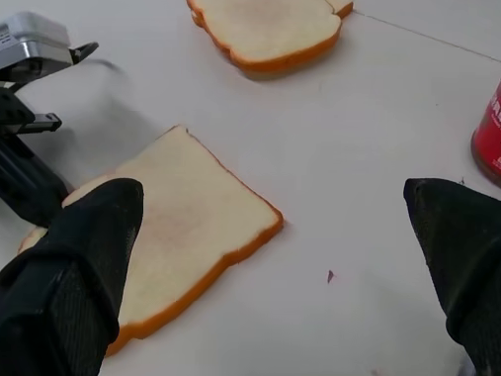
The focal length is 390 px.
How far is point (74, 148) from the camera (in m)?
0.295
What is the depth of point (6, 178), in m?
0.239
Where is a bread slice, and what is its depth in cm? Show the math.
Location: (272, 24)
Endpoints: (213, 39), (326, 1)
Apparent size = sqrt((326 - 213)^2 + (39 - 1)^2) = 119 px
Actual size: about 10.7 cm
Depth = focal length * actual size / apparent size = 390 * 10.7 / 119 = 35.1 cm
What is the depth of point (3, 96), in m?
0.258
